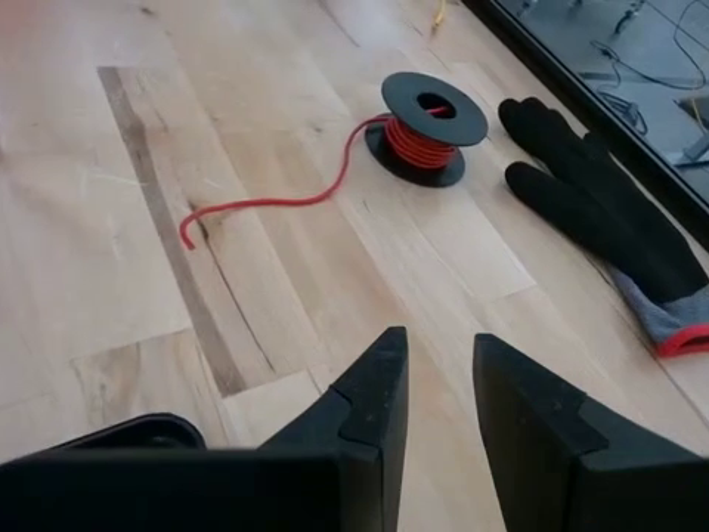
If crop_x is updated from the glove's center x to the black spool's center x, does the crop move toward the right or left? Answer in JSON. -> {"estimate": "left"}
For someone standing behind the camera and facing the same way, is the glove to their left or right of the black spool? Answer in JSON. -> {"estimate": "right"}
